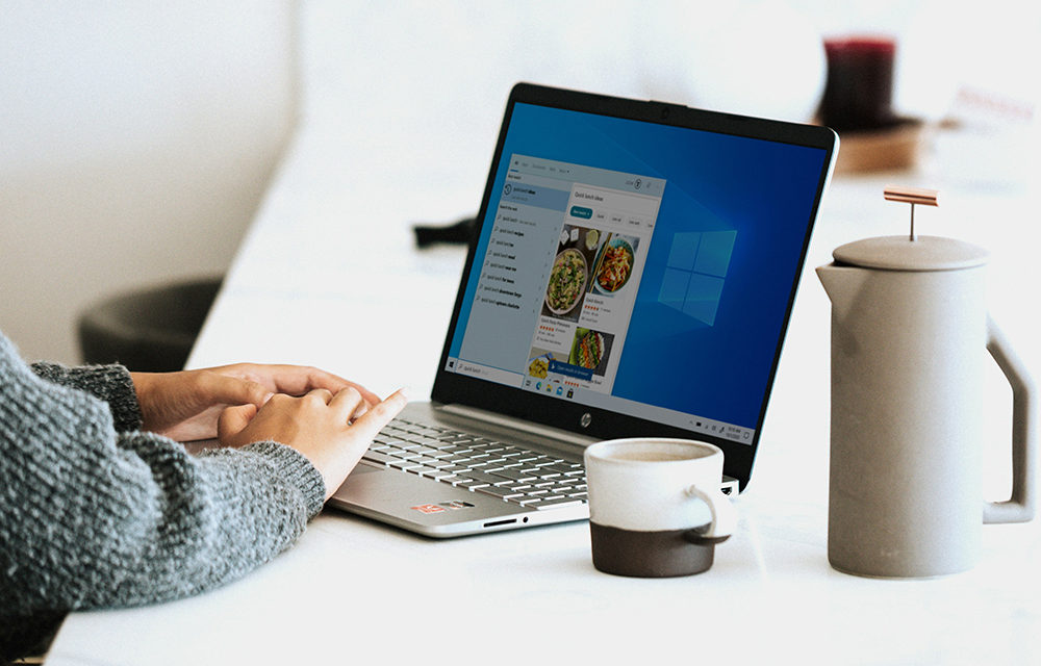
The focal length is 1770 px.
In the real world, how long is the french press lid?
About 9.3 cm
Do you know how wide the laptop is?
About 28.4 cm
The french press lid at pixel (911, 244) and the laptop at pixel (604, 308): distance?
About 34.2 cm
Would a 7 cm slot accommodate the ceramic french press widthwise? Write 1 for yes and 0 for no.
0
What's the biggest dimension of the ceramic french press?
About 23.7 cm
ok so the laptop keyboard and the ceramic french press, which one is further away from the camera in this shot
The laptop keyboard
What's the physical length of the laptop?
About 42.0 cm
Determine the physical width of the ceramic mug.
About 9.5 cm
